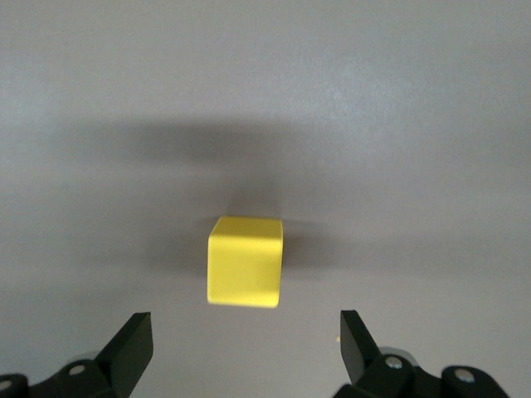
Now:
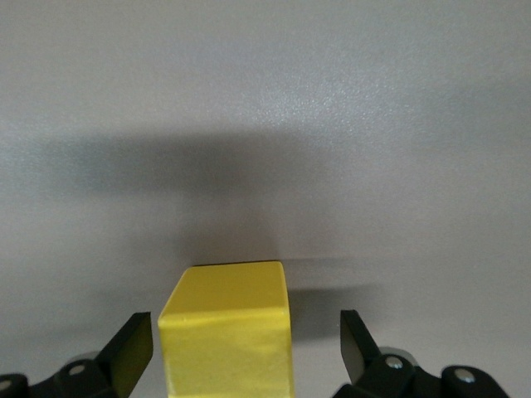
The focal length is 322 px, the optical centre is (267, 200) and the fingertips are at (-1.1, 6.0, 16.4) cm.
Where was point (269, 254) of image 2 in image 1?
[275, 213]
